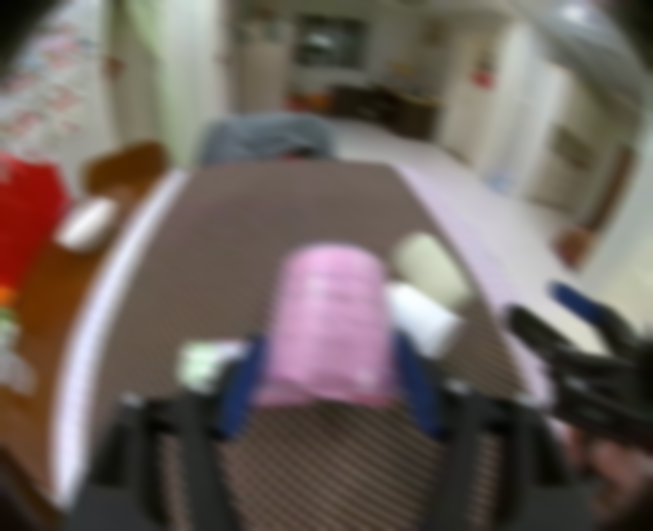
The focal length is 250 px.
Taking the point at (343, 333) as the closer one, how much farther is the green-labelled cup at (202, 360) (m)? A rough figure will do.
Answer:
0.1 m
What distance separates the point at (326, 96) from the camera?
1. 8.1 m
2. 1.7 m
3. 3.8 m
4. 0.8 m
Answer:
3
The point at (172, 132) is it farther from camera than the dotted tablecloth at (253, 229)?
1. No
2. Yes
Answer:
2
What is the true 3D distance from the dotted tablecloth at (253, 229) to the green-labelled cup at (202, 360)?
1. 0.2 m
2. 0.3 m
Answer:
2
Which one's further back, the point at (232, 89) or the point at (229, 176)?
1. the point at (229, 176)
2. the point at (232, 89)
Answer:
2
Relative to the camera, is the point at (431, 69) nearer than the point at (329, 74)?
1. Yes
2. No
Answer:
1
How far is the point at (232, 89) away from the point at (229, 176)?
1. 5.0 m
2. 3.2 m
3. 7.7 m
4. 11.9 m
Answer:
2
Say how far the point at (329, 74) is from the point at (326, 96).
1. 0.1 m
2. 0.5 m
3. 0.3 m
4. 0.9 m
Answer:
2
